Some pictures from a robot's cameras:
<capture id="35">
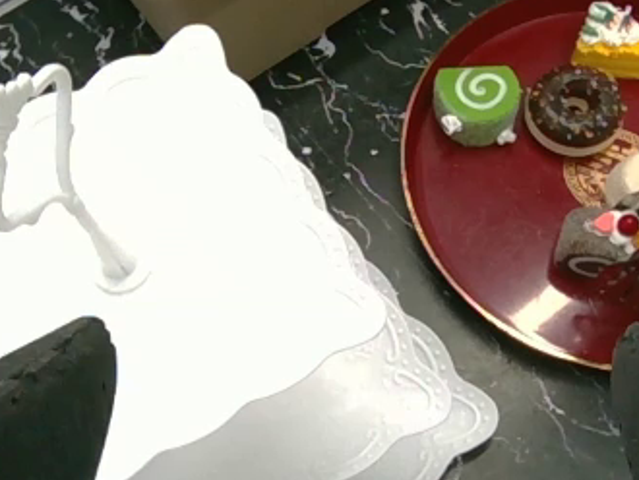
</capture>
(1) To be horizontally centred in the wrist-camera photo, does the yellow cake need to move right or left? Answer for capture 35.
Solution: left
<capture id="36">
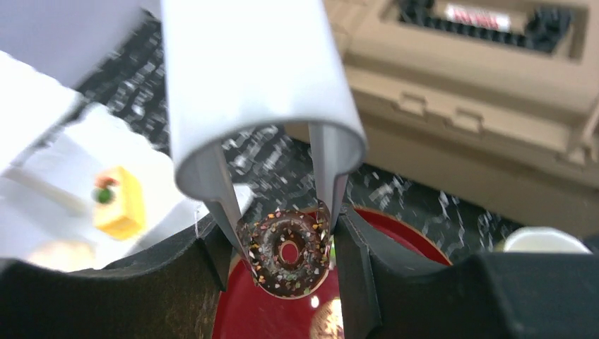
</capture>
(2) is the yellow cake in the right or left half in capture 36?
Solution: left
